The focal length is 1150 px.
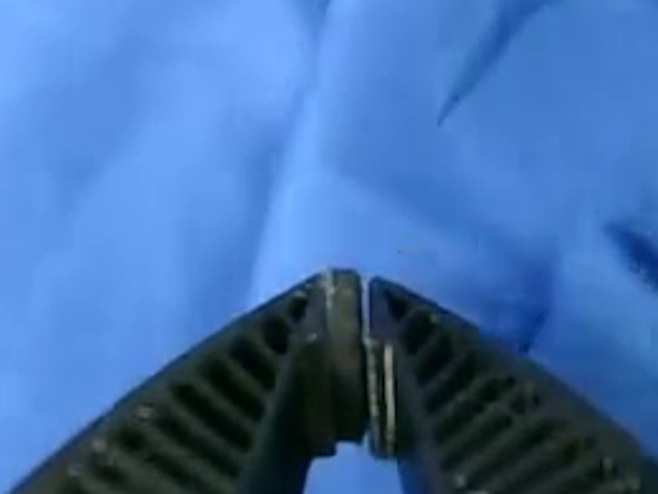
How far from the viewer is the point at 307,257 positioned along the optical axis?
16.0cm

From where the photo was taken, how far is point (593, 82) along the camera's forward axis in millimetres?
154

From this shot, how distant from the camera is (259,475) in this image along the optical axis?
0.102 meters

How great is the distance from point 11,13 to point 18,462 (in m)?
0.066

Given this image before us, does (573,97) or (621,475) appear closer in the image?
(621,475)

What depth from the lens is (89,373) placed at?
6.80 inches

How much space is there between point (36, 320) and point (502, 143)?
72 mm

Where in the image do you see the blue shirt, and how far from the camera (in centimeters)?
[641, 31], 15.2 centimeters

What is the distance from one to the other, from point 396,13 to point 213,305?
4.9 cm

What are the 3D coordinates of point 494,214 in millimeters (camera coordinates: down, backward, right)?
(-4, -157, 23)

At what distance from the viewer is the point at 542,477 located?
0.313 feet

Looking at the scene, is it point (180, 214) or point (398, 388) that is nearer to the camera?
point (398, 388)

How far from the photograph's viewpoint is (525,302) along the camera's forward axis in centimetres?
15.8

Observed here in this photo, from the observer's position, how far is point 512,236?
0.157 metres

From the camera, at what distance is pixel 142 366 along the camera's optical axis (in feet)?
0.560

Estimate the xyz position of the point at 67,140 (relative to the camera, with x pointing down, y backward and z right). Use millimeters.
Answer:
(-15, -166, -37)

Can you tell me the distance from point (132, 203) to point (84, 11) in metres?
0.028
